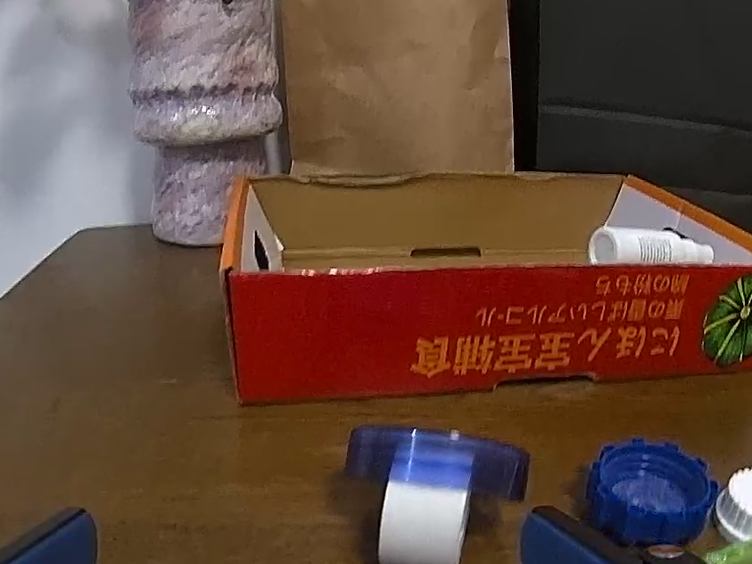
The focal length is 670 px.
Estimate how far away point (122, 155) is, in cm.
65.2
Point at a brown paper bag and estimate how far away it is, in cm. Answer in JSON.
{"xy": [395, 37], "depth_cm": 53.4}
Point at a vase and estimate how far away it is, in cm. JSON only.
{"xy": [202, 29], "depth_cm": 47.8}
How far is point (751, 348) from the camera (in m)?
0.337
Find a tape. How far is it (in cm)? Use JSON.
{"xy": [425, 519], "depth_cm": 20.1}
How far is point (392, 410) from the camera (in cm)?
32.4
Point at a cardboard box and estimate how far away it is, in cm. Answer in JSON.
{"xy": [450, 282], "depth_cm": 30.3}
